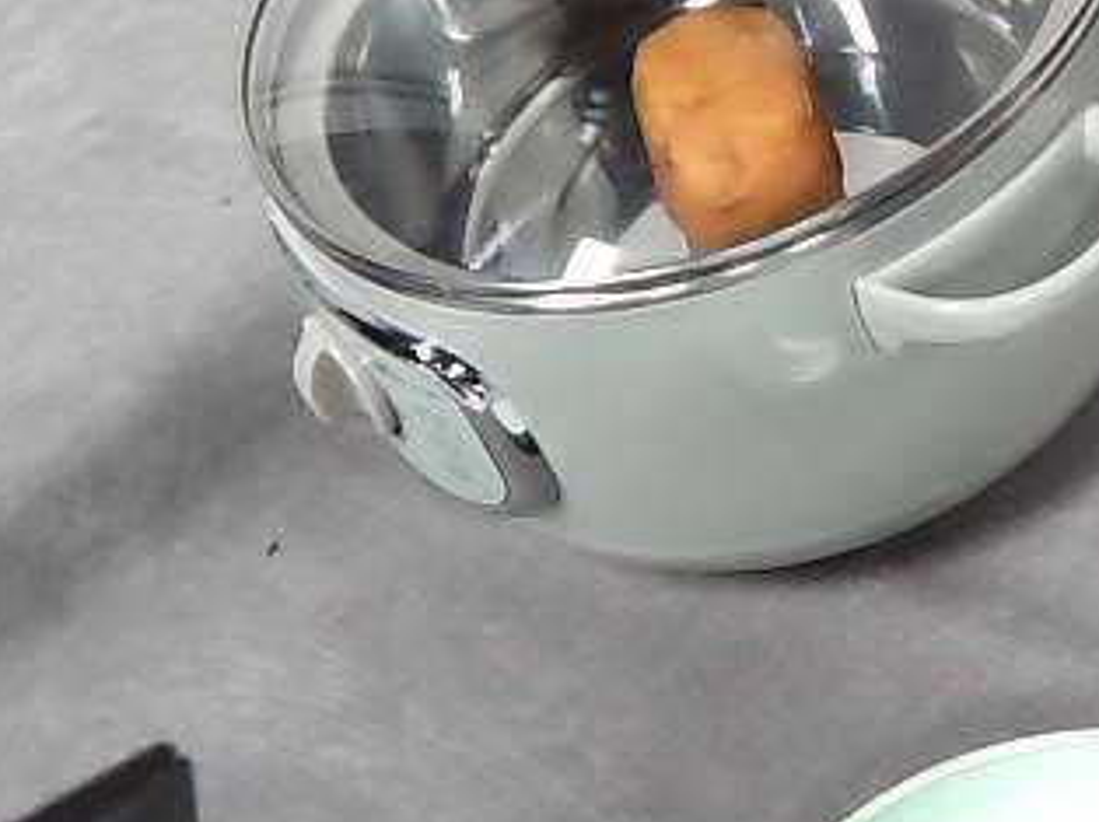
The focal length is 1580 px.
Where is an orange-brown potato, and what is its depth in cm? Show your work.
Location: (733, 120)
Endpoints: (648, 149), (814, 94)
Size in pixels = √((814 - 648)² + (149 - 94)²) = 175 px
Physical size ≈ 4.9 cm
Distance from the camera = focal length · physical size / size in pixels = 1580 · 4.9 / 175 = 44.2 cm
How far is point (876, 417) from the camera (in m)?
0.380
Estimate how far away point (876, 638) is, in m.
0.432
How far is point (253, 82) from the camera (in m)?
0.434
